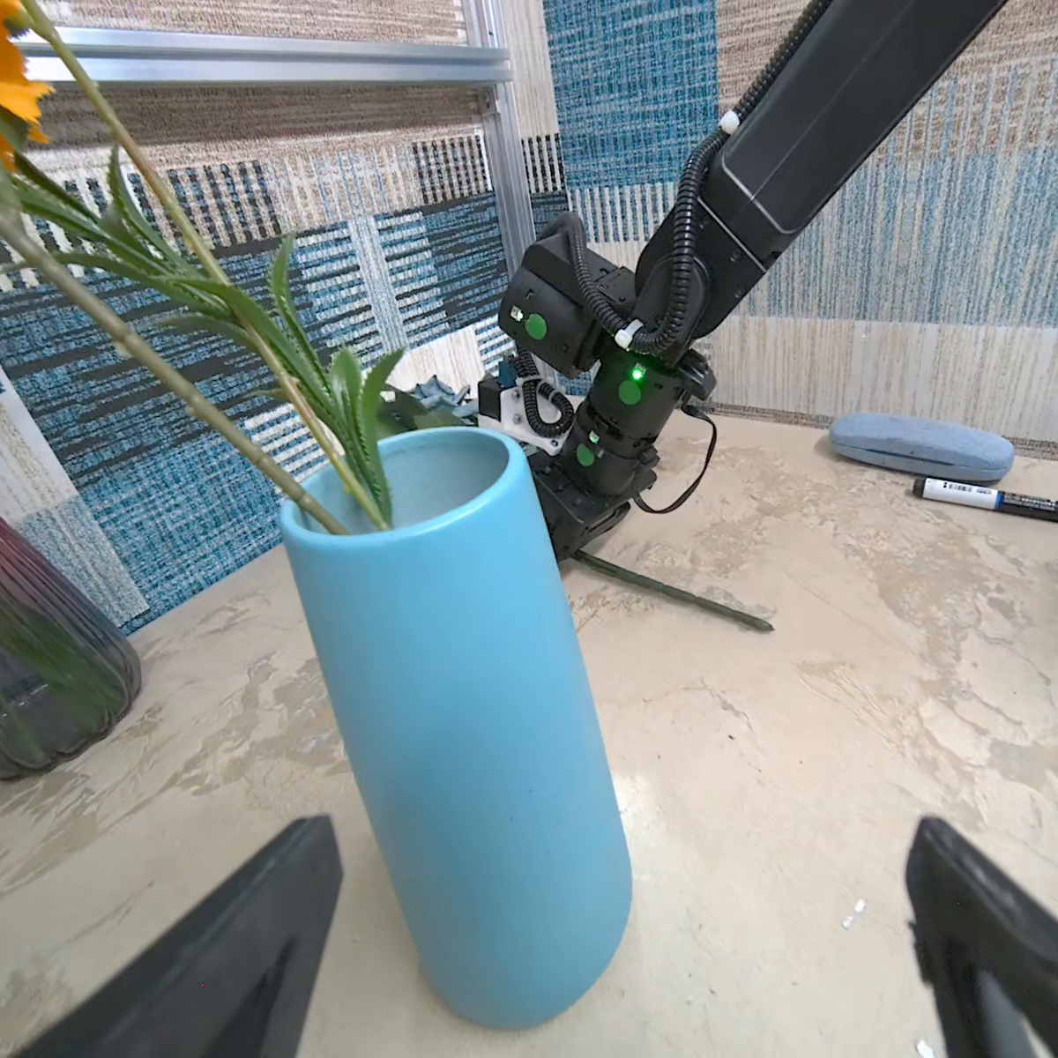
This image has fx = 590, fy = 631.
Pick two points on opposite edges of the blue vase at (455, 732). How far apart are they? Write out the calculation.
Physical span ≈ 7.7 cm
Opposite edges: (351, 764), (589, 693)
Span in pixels = √((589 − 351)² + (764 − 693)²) = 248 px
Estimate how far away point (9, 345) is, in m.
0.441
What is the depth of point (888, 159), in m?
0.574
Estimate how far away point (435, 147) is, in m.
0.716
